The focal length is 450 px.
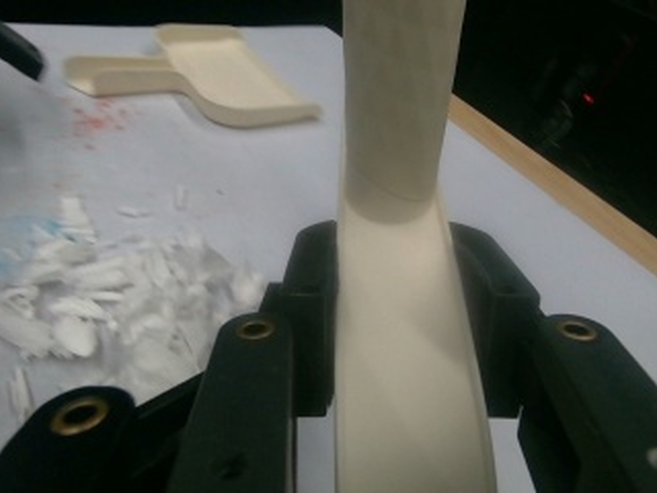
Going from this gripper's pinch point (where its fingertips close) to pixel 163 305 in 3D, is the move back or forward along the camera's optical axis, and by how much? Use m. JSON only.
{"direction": "forward", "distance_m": 0.122}

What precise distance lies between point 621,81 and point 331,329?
76.74 inches

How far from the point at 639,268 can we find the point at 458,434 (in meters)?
0.356

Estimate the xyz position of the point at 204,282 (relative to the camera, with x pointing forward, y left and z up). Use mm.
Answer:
(250, 68, -20)

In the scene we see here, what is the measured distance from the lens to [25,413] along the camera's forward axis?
185 millimetres

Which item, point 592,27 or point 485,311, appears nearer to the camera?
point 485,311

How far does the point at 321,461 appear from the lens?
0.192m

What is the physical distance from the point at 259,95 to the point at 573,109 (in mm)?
1709

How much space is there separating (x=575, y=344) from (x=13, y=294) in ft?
0.799

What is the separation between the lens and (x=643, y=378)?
0.190 ft

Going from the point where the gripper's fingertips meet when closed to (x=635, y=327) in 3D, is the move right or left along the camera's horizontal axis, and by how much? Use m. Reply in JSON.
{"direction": "right", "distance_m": 0.193}

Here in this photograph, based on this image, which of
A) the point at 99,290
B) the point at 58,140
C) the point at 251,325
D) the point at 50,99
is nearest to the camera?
the point at 251,325

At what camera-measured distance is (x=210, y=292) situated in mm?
246

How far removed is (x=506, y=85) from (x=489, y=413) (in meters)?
1.612

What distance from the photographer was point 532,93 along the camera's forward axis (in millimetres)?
1581

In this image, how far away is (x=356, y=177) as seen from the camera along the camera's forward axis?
111 millimetres

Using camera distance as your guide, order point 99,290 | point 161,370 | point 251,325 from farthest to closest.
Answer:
point 99,290, point 161,370, point 251,325

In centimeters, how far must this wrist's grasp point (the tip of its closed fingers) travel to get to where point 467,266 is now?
2.5

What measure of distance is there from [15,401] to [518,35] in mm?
1553

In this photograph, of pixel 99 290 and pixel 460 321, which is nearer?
pixel 460 321

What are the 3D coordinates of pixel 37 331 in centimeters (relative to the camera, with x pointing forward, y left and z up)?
(20.8, 13.1, -3.9)

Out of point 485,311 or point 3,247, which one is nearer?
point 485,311

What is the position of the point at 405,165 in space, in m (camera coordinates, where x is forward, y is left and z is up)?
(0.100, -0.018, 0.018)

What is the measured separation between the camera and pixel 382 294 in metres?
0.087

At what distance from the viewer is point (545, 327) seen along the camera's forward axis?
70 mm

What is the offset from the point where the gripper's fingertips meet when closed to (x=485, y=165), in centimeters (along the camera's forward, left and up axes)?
(30.0, -13.3, 8.3)

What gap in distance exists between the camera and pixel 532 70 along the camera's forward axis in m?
1.504
